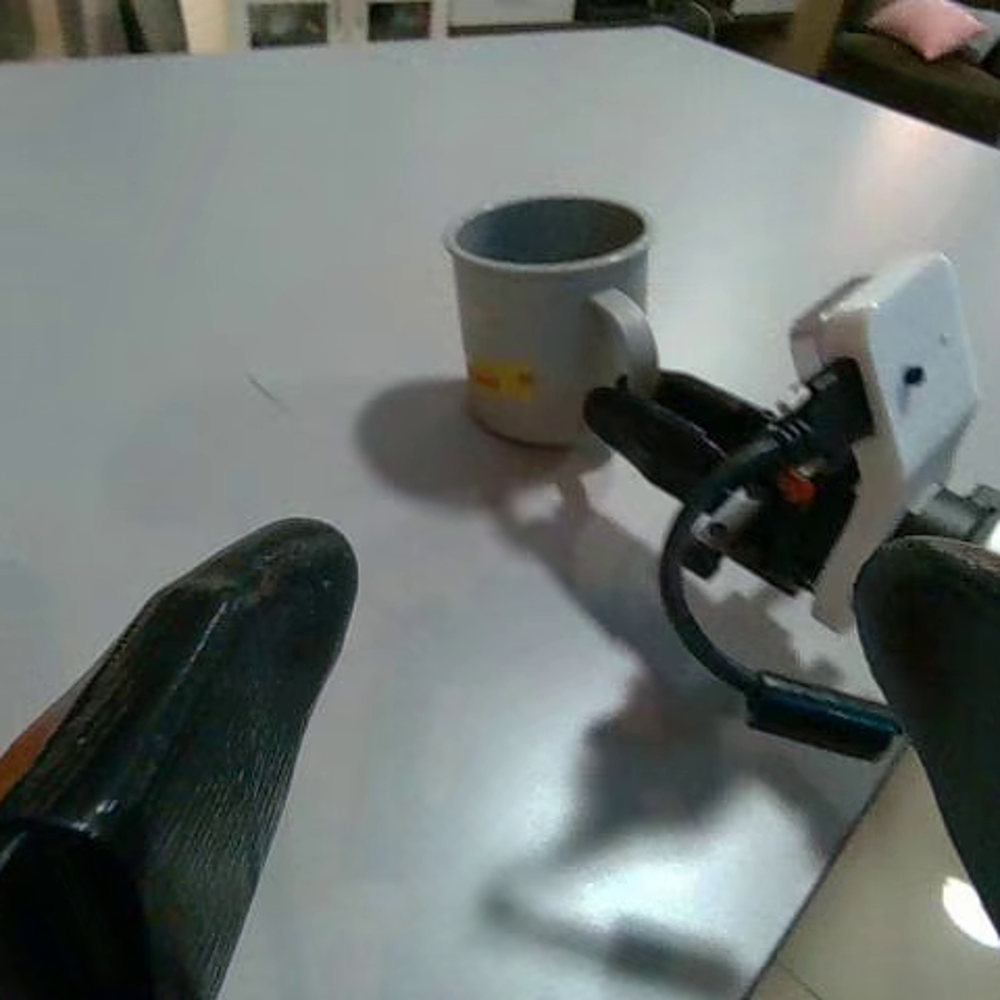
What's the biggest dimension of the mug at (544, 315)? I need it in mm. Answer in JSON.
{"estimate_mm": 103}
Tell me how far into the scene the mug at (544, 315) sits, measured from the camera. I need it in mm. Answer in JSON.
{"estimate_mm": 309}
